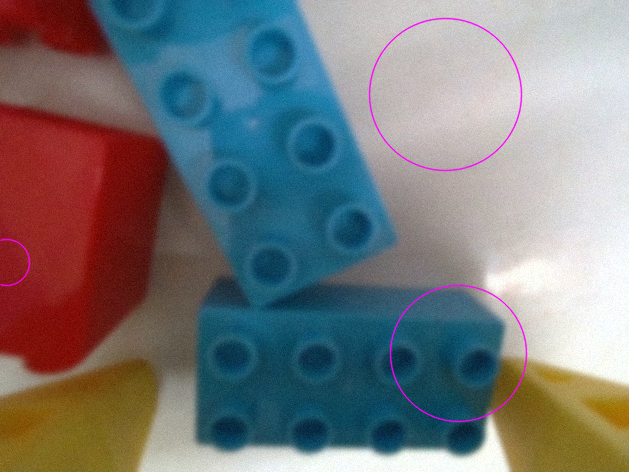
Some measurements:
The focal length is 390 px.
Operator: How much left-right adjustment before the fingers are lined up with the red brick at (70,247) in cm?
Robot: 3.9 to the left
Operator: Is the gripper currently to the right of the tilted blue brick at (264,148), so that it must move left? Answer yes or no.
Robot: yes
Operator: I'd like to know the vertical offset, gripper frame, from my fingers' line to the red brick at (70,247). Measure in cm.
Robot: 4.5 up
